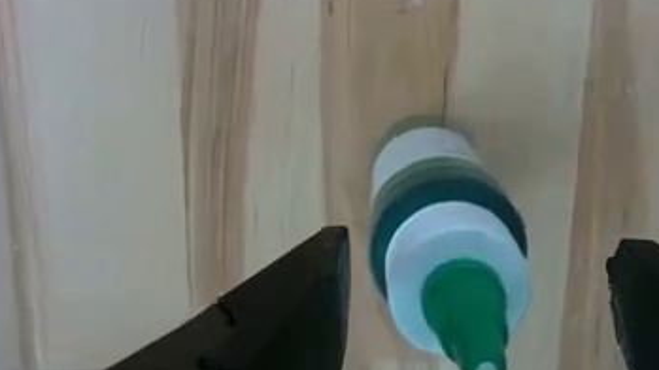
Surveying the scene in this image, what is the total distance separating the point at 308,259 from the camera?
3.56 inches

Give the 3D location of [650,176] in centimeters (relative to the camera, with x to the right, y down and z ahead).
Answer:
(11.1, -0.3, 19.8)

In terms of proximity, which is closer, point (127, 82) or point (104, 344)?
point (127, 82)

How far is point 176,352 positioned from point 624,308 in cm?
6.8

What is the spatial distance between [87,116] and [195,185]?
3.9 cm

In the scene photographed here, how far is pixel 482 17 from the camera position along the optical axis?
7.39 inches

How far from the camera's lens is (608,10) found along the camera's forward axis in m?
0.18

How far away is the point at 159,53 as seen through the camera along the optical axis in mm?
199

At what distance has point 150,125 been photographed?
0.20 metres

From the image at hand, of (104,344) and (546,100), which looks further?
(104,344)

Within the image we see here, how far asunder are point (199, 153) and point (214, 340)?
14.5cm

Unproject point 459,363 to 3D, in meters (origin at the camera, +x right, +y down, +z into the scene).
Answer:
(0.020, 0.028, 0.095)

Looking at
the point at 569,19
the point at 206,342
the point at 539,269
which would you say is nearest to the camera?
the point at 206,342

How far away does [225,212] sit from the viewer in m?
0.21

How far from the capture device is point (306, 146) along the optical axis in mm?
203

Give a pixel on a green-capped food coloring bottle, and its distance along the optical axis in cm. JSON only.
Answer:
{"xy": [446, 250], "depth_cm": 11.0}

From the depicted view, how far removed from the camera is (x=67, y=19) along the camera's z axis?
0.20 metres

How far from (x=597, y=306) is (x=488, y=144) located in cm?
7.5
